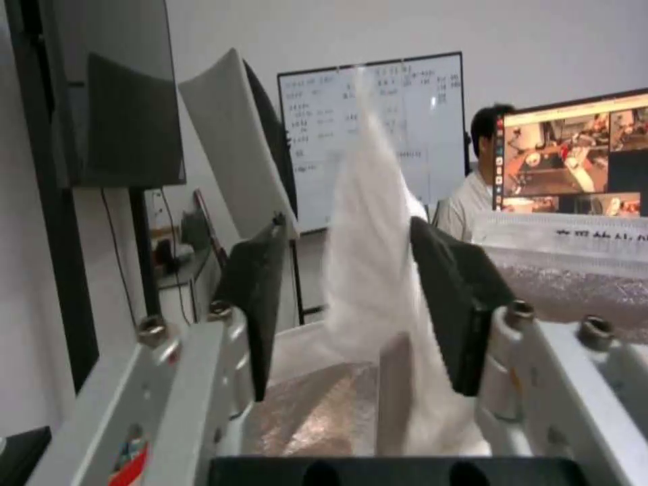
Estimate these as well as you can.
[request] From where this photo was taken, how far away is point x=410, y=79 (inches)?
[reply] Roughly 109.3in.
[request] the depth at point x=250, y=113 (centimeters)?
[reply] Roughly 141.0cm.
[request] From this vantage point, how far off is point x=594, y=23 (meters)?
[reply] Roughly 3.114m.
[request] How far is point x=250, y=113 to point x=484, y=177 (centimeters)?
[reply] Roughly 124.3cm.
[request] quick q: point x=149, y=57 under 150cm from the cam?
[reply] Yes.
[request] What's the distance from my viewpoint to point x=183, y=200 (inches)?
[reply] Roughly 104.4in.
